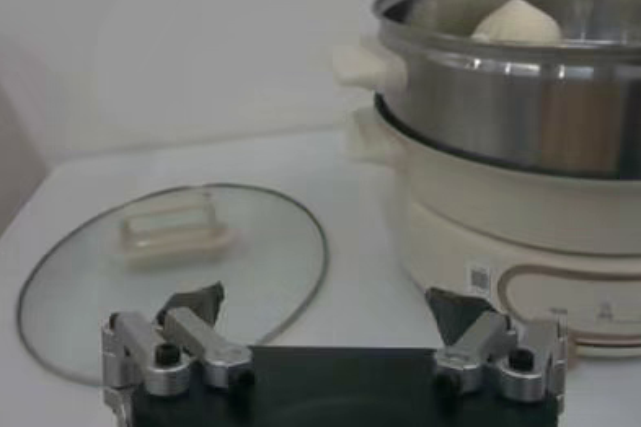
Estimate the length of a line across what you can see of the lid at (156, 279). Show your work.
True size ≈ 27.6 cm
Endpoints: (18, 315), (323, 238)
Apparent size = √((323 - 18)² + (315 - 238)²) = 315 px
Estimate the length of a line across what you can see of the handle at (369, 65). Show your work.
True size ≈ 5.0 cm
Endpoints: (331, 65), (405, 65)
Apparent size = 405 - 331 = 74 px
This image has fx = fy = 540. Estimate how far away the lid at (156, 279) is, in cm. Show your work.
Distance = focal length · true size / apparent size = 540 · 27.6 / 315 = 47.3 cm
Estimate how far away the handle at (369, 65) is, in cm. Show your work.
Distance = focal length · true size / apparent size = 540 · 5.0 / 74 = 36.5 cm
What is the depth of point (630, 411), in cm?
32.7
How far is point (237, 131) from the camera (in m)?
0.742
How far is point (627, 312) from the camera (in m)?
0.326
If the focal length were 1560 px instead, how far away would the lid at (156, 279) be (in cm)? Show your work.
Distance = focal length · true size / apparent size = 1560 · 27.6 / 315 = 136.7 cm
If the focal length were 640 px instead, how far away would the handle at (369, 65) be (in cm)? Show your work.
Distance = focal length · true size / apparent size = 640 · 5.0 / 74 = 43.2 cm
